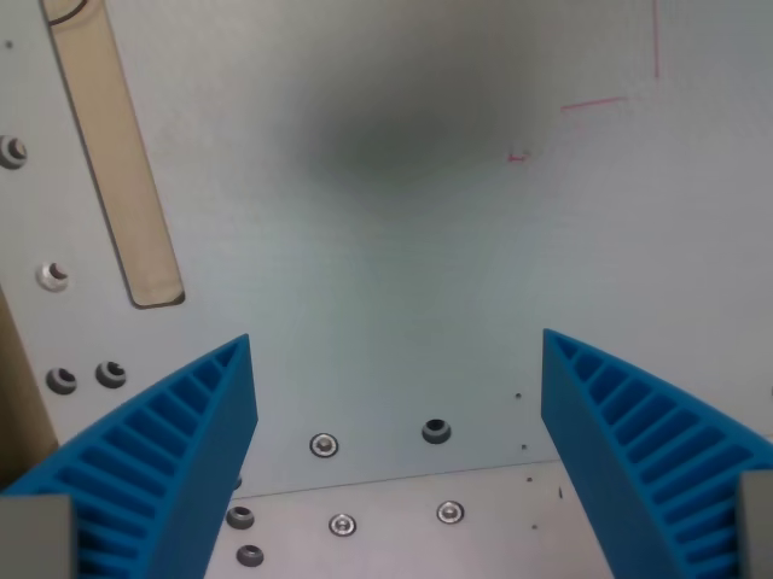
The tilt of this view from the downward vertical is 21 deg.
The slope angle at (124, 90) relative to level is 0 deg.
